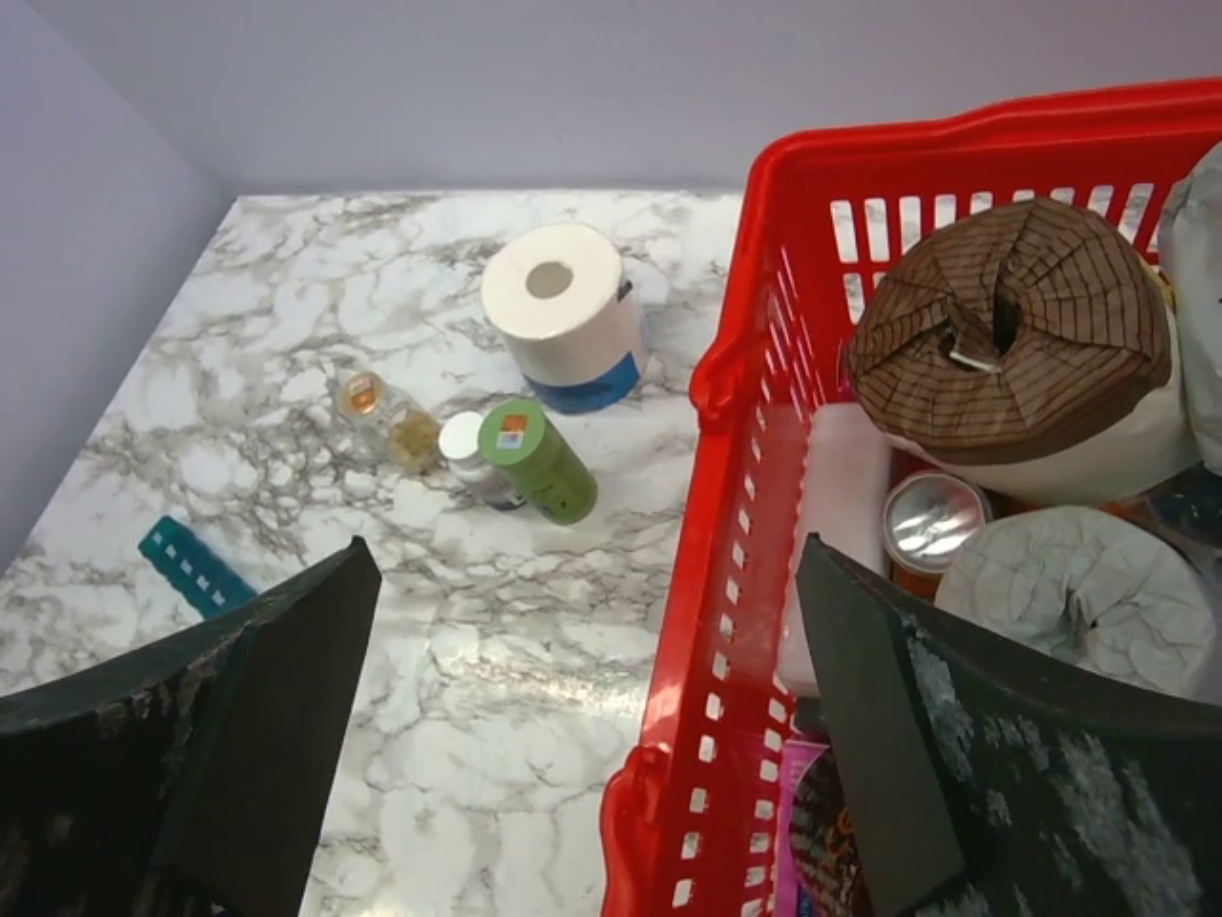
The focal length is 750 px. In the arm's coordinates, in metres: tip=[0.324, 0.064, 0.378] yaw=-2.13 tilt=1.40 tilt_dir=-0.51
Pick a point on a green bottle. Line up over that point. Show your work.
Green bottle: pixel (524, 447)
Where the gripper would land: (738, 719)
Offset right in the image ~ -0.136 m
Offset up in the image ~ 0.195 m
Image right, in the arm's axes = (cos(yaw), sin(yaw)) = (cos(-2.13), sin(-2.13)) = (-0.531, -0.848)
Image up, in the arm's axes = (-sin(yaw), cos(yaw)) = (0.848, -0.531)
Move = offset right * image right + offset up * image up = -0.136 * (-0.531, -0.848) + 0.195 * (0.848, -0.531) = (0.238, 0.012) m
New position = tip + move = (0.324, 0.064) + (0.238, 0.012) = (0.562, 0.076) m
Distance to move = sqrt(0.238**2 + 0.012**2) = 0.238 m
Lined up before the move (within 0.02 m)? 0.238 >= 0.02, so no
